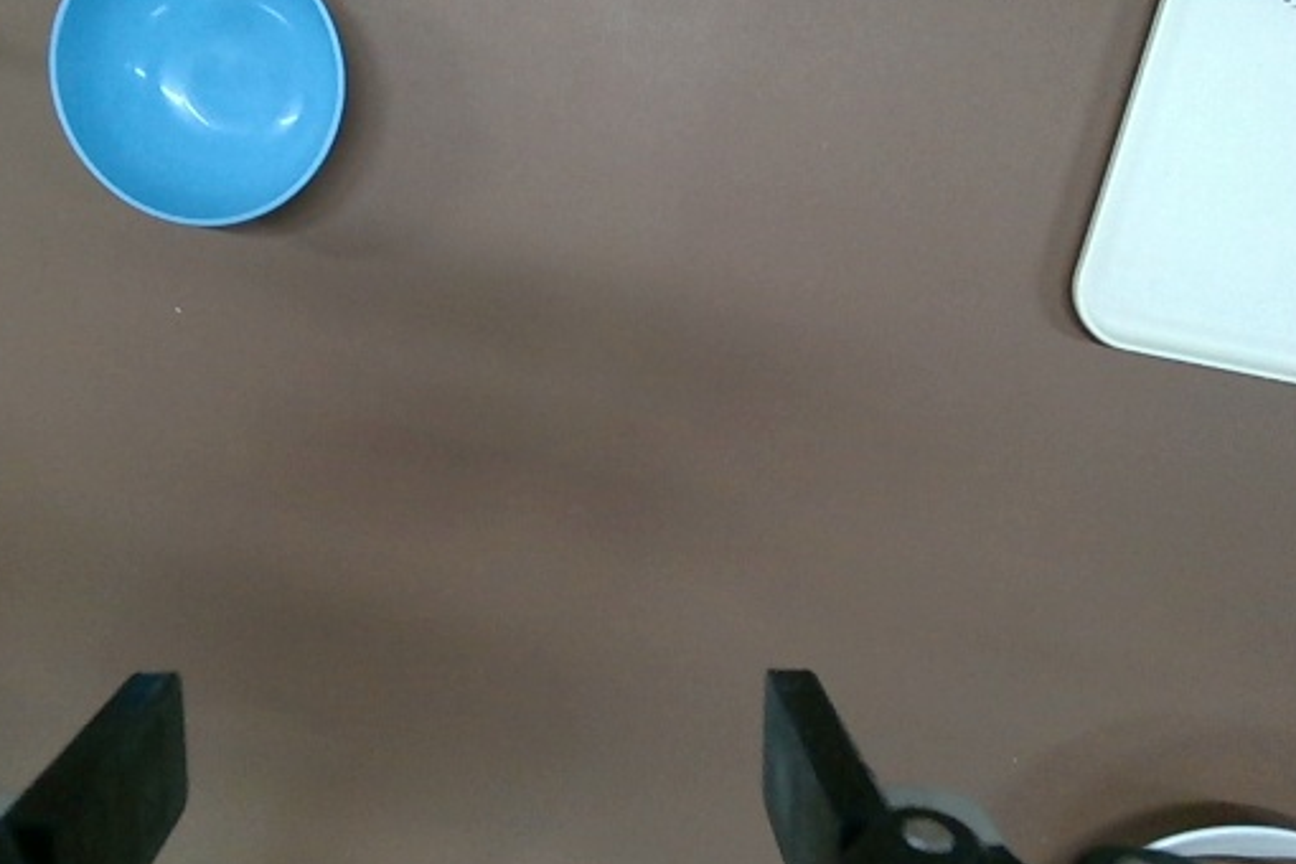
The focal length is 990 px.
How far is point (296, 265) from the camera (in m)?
0.513
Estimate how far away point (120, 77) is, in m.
0.466
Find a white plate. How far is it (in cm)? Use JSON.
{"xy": [1210, 263], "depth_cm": 49.6}
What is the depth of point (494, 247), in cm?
50.8
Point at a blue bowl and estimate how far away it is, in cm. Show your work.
Position in the image: (194, 47)
Edges: (62, 5), (330, 140)
Apparent size = √((330 − 62)² + (140 − 5)²) = 300 px
True size ≈ 13.1 cm
Depth = focal length × true size / apparent size = 990 × 13.1 / 300 = 43.2 cm
